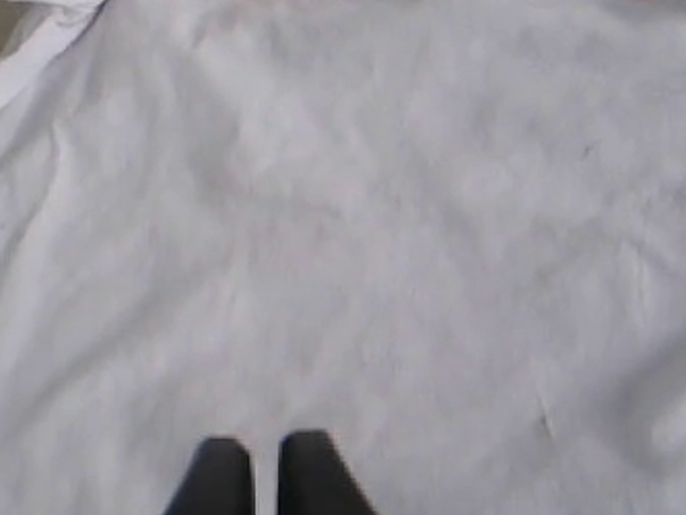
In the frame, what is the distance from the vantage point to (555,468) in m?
0.277

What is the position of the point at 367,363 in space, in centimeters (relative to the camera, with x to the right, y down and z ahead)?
(0.7, 3.2, 30.6)

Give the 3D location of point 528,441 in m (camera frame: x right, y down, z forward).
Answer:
(0.050, 0.050, 0.282)

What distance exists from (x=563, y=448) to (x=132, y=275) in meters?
0.153

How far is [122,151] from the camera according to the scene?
1.210ft

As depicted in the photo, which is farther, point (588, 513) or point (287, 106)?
point (287, 106)

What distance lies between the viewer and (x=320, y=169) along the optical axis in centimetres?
34.2

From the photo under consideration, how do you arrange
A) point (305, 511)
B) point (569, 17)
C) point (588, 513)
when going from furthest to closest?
point (569, 17) > point (588, 513) > point (305, 511)

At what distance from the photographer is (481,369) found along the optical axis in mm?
296

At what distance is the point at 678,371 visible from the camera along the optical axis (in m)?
0.280

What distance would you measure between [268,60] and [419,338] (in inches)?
4.93

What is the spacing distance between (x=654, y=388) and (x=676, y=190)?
6.1 cm

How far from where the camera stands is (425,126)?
0.338 meters

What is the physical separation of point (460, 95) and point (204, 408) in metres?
0.132

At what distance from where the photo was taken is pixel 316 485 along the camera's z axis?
102 millimetres

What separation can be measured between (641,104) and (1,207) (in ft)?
0.742

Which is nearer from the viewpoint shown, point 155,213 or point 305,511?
point 305,511

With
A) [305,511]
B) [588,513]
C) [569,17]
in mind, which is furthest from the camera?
[569,17]

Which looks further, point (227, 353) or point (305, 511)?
point (227, 353)

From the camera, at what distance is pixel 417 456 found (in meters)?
0.289

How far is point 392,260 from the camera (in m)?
0.320

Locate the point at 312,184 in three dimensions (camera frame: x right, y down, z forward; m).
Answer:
(-0.010, -0.025, 0.340)

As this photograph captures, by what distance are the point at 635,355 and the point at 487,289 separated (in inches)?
1.79
